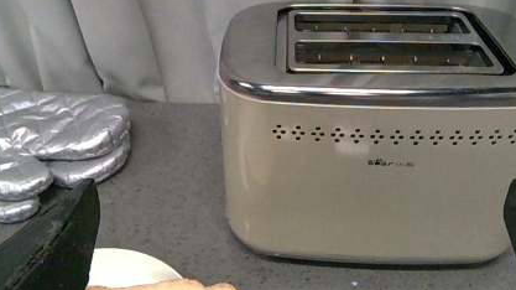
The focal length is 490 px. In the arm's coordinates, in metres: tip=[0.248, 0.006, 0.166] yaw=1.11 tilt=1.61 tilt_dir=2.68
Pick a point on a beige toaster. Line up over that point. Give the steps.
Beige toaster: at (381, 125)
Where the gripper would land: below the image
Offset right in the image ~ 0.075 m
Offset up in the image ~ 0.198 m
Image right, in the arm's axes = (cos(yaw), sin(yaw)) = (cos(1.11), sin(1.11)) = (0.445, 0.896)
Image up, in the arm's axes = (-sin(yaw), cos(yaw)) = (-0.896, 0.445)
Move = offset right * image right + offset up * image up = 0.075 * (0.445, 0.896) + 0.198 * (-0.896, 0.445) = (-0.144, 0.155) m
New position = tip + move = (0.248, 0.006) + (-0.144, 0.155) = (0.104, 0.161) m
Length of the move = sqrt((-0.144)**2 + 0.155**2) = 0.212 m
Lined up before moving (within 0.02 m)? 0.212 >= 0.02, so no
